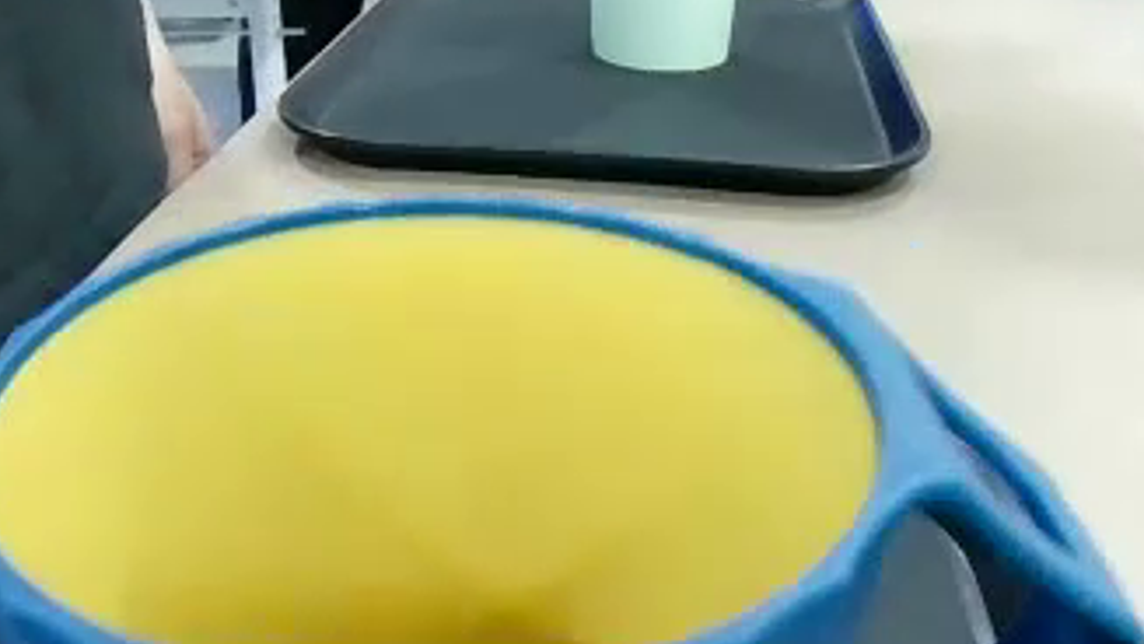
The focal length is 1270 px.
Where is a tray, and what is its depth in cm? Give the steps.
Position in the image: (467, 75)
Edge pixels: (322, 55), (909, 91)
Size in the image = sqrt((909 - 322)^2 + (91 - 55)^2) = 588 px
Actual size ≈ 26.2 cm
Distance = focal length * actual size / size in the image = 1270 * 26.2 / 588 = 56.6 cm
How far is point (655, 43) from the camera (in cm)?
56.6
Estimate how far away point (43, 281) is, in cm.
43.5
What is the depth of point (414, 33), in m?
0.608
